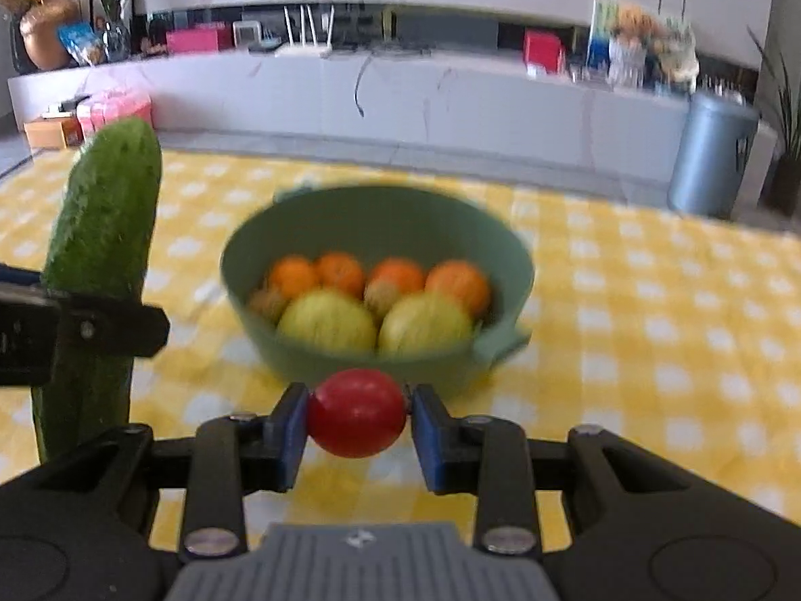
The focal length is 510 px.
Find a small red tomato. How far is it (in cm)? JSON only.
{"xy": [356, 412], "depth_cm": 12.9}
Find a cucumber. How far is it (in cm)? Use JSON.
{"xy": [103, 253], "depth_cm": 15.0}
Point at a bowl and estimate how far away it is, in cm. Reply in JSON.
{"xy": [241, 270], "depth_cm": 32.5}
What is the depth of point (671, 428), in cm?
28.3
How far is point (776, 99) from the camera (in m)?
1.398
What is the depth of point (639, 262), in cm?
44.5
